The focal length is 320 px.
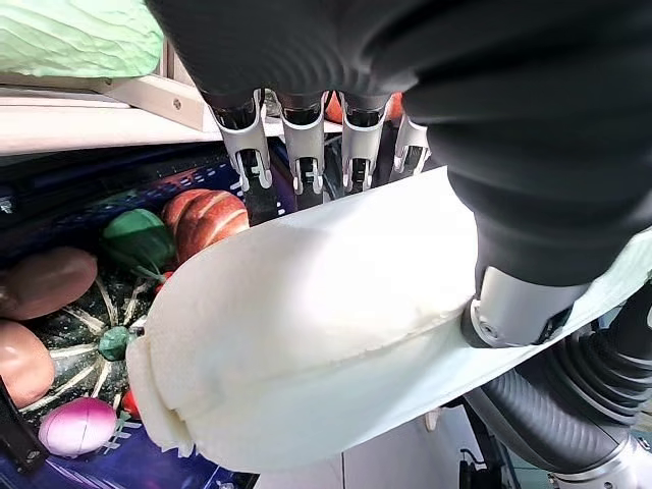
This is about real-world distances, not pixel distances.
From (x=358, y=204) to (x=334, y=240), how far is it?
0.019 m

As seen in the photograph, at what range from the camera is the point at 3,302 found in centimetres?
30.5

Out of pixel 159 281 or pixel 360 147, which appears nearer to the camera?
pixel 360 147

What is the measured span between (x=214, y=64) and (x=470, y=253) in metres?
0.095

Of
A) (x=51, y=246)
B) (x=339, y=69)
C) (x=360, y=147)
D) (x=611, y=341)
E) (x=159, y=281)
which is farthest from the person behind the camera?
(x=159, y=281)

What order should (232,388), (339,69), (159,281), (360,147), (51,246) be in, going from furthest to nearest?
(159,281), (51,246), (360,147), (232,388), (339,69)

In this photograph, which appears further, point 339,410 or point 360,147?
point 360,147

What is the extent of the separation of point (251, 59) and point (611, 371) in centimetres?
21.5

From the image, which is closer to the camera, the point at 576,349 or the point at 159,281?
the point at 576,349

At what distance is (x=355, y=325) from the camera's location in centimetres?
9.7

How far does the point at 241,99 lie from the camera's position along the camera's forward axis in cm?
10.0

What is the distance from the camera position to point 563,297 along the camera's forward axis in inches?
2.85

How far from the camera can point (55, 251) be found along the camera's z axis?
0.338 meters

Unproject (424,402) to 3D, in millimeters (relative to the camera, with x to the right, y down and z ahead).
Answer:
(33, 50, 115)

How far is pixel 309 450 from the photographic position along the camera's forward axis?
107mm

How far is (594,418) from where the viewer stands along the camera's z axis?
169 millimetres

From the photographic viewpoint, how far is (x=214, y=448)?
3.98 inches

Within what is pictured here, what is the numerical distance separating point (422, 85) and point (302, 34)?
0.076 feet

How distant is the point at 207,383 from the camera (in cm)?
9.6

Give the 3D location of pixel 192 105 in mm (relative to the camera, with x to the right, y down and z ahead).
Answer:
(-111, -124, 251)

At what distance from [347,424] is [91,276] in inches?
15.55

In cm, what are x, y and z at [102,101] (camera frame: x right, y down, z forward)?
(-15.8, -11.1, 21.8)

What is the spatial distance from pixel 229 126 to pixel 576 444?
0.226m
